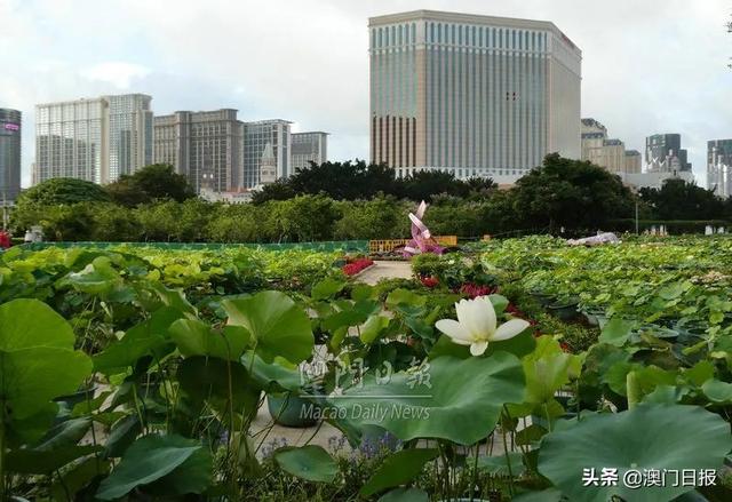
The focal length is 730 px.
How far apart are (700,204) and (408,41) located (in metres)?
35.5

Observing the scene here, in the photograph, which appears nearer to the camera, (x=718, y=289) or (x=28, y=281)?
(x=28, y=281)

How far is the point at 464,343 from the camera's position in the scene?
3.34ft

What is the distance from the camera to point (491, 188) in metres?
40.2

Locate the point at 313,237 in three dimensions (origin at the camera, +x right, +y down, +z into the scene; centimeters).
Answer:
(-146, -39, 2055)

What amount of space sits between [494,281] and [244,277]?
2.31 meters

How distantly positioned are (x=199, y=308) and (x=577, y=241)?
16229 mm

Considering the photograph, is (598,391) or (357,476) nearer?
(598,391)

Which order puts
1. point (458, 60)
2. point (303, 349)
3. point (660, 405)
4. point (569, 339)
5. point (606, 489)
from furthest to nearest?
point (458, 60) > point (569, 339) > point (303, 349) > point (660, 405) > point (606, 489)

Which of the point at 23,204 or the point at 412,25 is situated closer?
the point at 23,204

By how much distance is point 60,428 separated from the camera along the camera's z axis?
39.8 inches

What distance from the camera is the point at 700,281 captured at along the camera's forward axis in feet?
17.9

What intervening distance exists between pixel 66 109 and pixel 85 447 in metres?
76.2

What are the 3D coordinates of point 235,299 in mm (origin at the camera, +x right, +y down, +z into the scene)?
(-196, 72, 1090)

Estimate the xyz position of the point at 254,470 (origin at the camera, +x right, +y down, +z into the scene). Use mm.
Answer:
(-172, 339, 1127)

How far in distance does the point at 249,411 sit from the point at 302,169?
34889mm

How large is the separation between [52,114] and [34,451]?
256 ft

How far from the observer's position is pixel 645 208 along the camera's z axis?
32.5 meters

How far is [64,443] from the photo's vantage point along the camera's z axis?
37.7 inches

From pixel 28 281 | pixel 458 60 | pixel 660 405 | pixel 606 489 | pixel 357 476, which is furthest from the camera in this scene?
pixel 458 60

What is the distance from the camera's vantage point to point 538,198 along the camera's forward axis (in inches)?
995

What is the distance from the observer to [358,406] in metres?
0.91

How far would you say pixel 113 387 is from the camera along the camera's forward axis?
4.35ft
